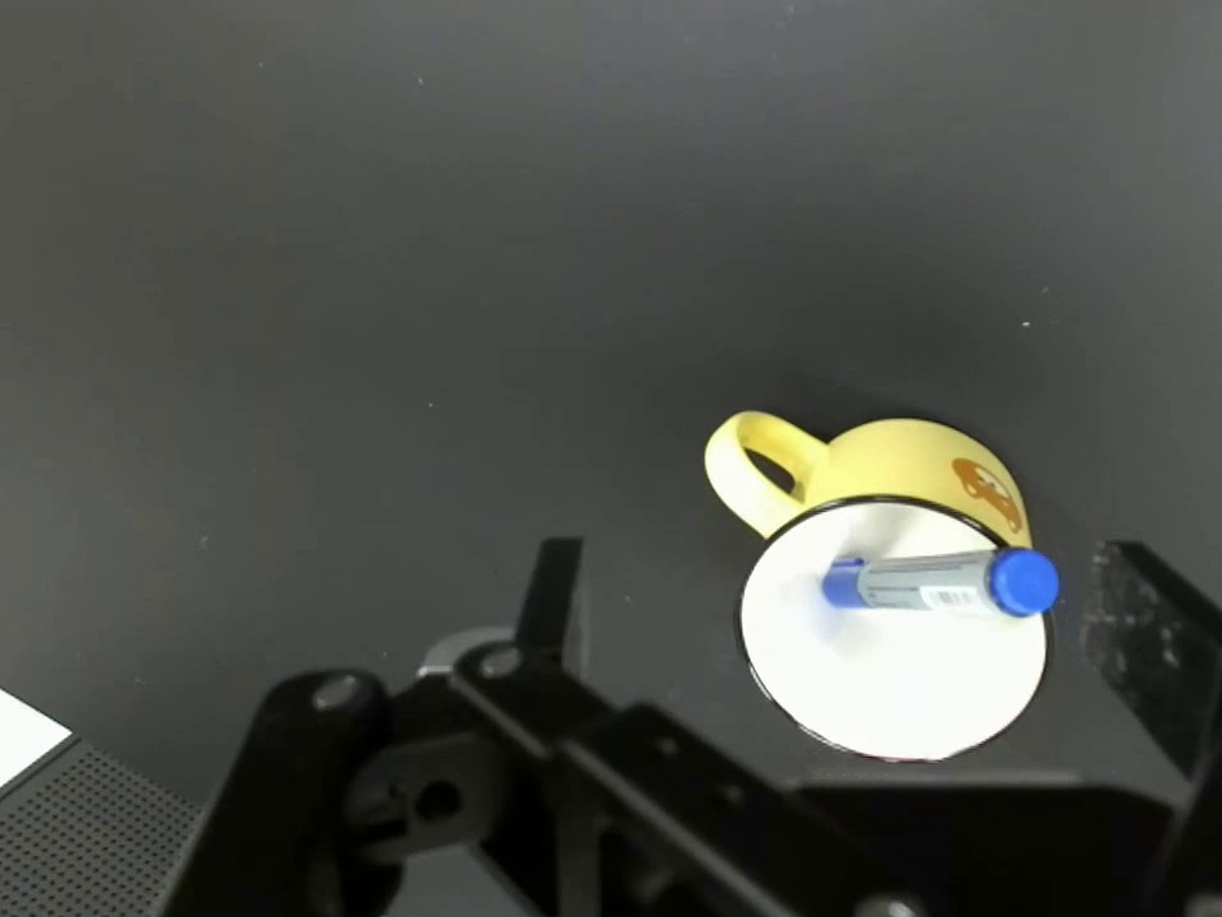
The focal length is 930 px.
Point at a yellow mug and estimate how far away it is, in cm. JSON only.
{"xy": [909, 460], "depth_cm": 30.3}
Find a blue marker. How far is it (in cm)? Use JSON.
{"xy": [976, 581], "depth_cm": 25.1}
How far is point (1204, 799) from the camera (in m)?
0.085
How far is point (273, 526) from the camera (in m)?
0.468
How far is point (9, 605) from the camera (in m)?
0.554
